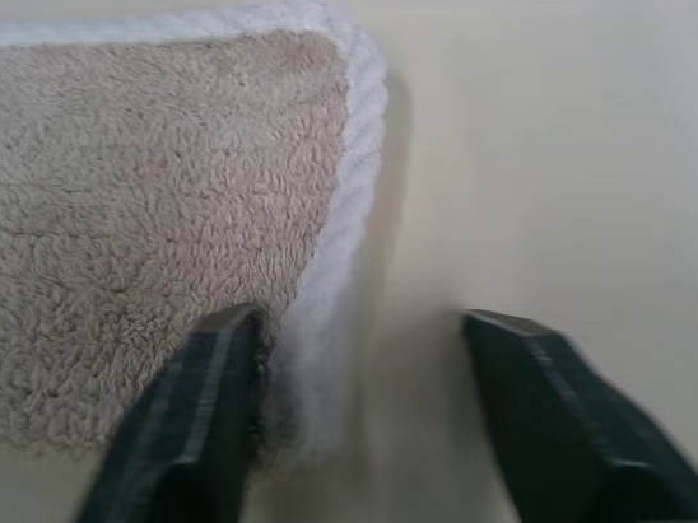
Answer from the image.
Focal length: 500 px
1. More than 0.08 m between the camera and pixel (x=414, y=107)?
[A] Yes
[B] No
A
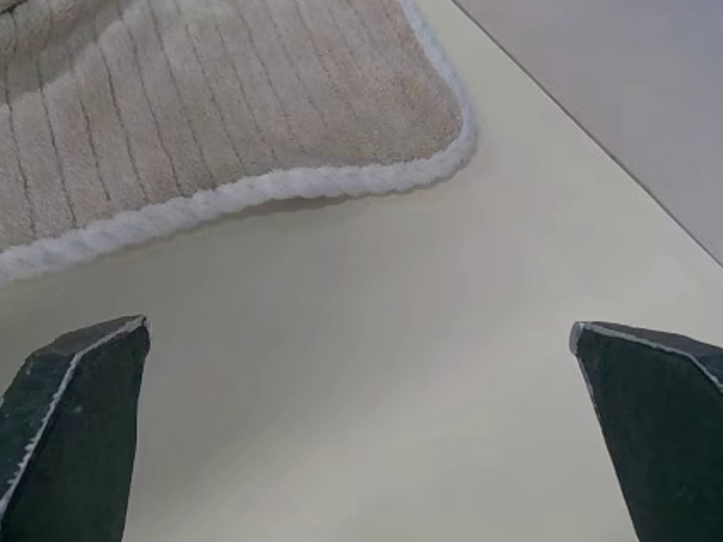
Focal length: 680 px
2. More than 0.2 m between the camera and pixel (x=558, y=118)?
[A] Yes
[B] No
A
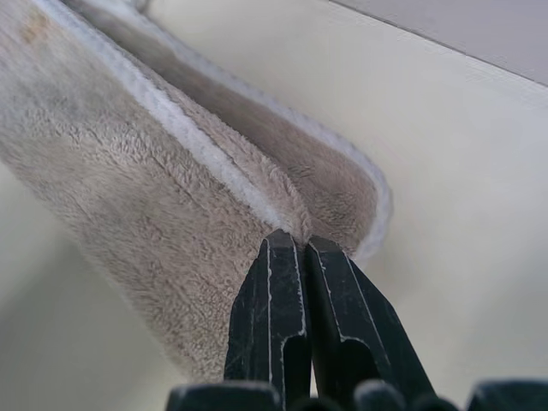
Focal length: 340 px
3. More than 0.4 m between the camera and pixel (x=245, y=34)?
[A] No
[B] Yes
A
